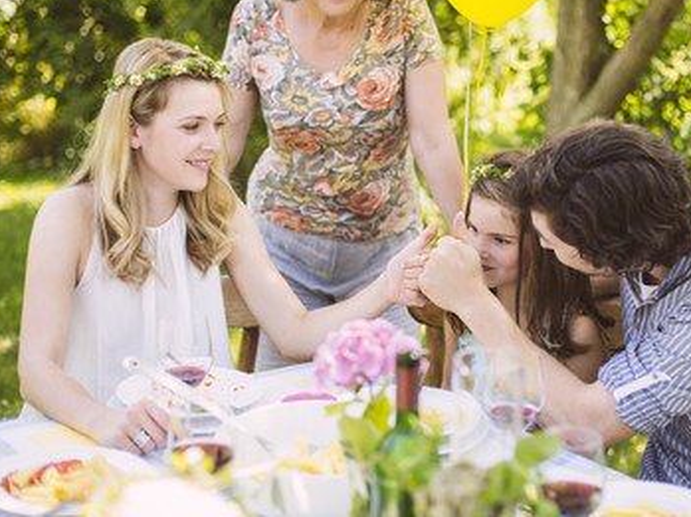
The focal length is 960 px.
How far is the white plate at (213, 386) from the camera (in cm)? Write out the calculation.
Edge pixels: (118, 385), (263, 394)
Actual span ≈ 29.3 cm
Span in pixels = √((263 − 118)² + (394 − 385)²) = 145 px
Distance from the camera = focal length × actual span / span in pixels = 960 × 29.3 / 145 = 194.0 cm
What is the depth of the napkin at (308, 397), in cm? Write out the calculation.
Edge pixels: (282, 398), (335, 396)
Actual span ≈ 10.3 cm
Span in pixels = √((335 − 282)² + (398 − 396)²) = 53 px
Distance from the camera = focal length × actual span / span in pixels = 960 × 10.3 / 53 = 186.6 cm
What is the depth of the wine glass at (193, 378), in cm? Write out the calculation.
Edge pixels: (165, 319), (180, 445)
Actual span ≈ 23.1 cm
Span in pixels = √((180 − 165)² + (445 − 319)²) = 127 px
Distance from the camera = focal length × actual span / span in pixels = 960 × 23.1 / 127 = 174.6 cm
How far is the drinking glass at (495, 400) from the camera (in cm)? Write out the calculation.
Edge pixels: (487, 349), (489, 455)
Actual span ≈ 15.2 cm
Span in pixels = √((489 − 487)² + (455 − 349)²) = 106 px
Distance from the camera = focal length × actual span / span in pixels = 960 × 15.2 / 106 = 137.7 cm
